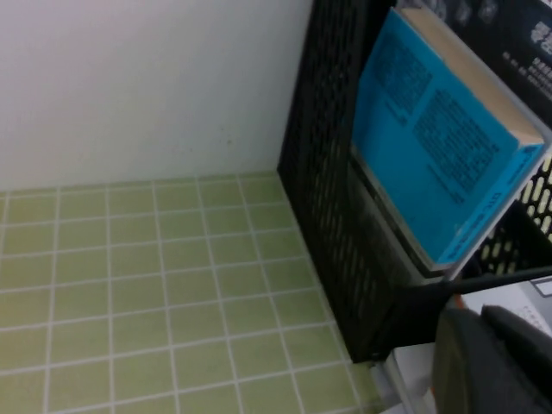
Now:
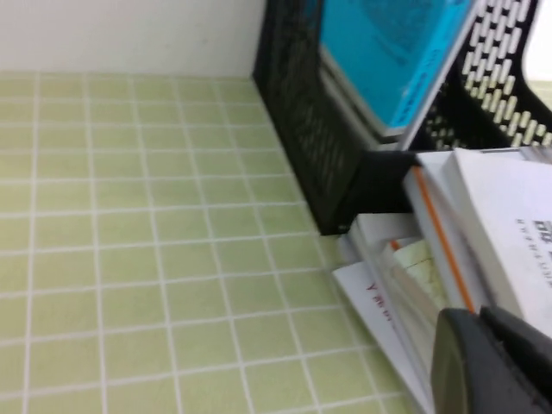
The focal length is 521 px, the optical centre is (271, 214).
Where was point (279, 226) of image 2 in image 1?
[309, 355]
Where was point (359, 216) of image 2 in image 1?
[395, 350]
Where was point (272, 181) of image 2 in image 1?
[301, 297]
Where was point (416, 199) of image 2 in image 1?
hidden
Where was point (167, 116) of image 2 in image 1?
[189, 228]
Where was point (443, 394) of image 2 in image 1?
on the gripper
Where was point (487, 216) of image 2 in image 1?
hidden
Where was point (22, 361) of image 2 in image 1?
out of view
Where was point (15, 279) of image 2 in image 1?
out of view
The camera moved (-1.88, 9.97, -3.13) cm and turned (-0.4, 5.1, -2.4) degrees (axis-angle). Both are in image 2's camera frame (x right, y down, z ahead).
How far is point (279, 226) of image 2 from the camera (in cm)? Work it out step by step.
Match in image 1: (309, 355)
Lens distortion: small
With the camera's turn undone = (309, 355) rotated by (0.4, -5.1, 2.4) degrees = (257, 351)
Disparity in y = 351 - 226 = 125 px
Pixels from centre = 351 - 214 = 137 px
Depth = (focal length * move down - pixels from centre * move ahead) / disparity = (521 * 9.97 - 137 * (-3.13)) / 125 = (5194.37 - (-428.81)) / 125 = 5623.18 / 125 = 45.0 cm
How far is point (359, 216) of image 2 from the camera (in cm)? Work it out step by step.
Match in image 1: (395, 350)
Lens distortion: small
With the camera's turn undone = (395, 350) rotated by (0.4, -5.1, 2.4) degrees = (341, 348)
Disparity in y = 348 - 216 = 132 px
Pixels from centre = 348 - 214 = 134 px
Depth = (focal length * move down - pixels from centre * move ahead) / disparity = (521 * 9.97 - 134 * (-3.13)) / 132 = (5194.37 - (-419.42)) / 132 = 5613.79 / 132 = 42.5 cm
